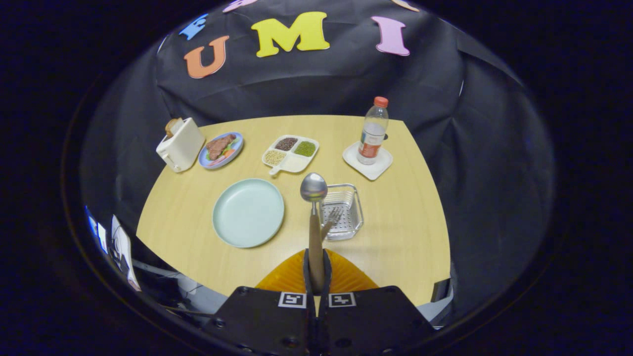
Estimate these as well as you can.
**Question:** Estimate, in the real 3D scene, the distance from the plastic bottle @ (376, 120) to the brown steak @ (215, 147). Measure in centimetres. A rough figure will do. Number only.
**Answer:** 57

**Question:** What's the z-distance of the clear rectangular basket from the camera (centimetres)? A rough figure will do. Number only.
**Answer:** 35

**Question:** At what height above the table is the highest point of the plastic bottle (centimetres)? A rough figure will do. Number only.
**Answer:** 23

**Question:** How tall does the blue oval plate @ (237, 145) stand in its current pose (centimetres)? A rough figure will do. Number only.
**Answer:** 4

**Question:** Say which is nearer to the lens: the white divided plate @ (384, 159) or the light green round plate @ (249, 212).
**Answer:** light green round plate

